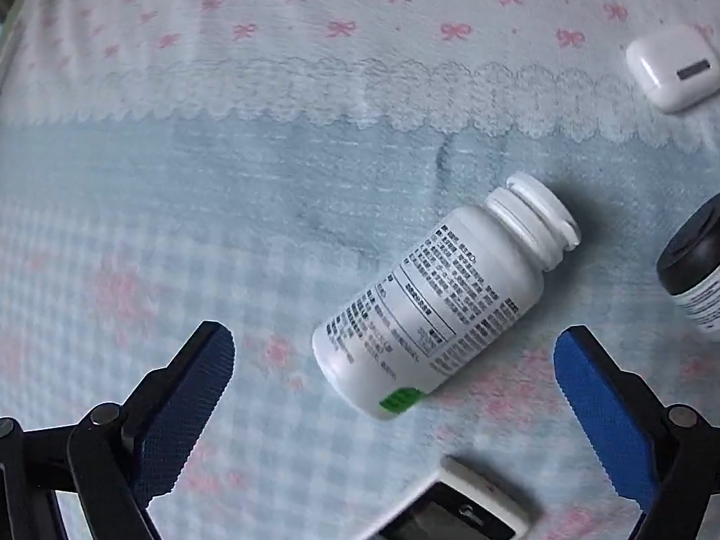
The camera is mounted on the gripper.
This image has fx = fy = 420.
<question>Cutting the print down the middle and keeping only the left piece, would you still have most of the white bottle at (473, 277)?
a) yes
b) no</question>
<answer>b) no</answer>
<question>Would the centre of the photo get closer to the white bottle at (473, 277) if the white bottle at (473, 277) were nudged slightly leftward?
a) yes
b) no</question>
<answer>a) yes</answer>
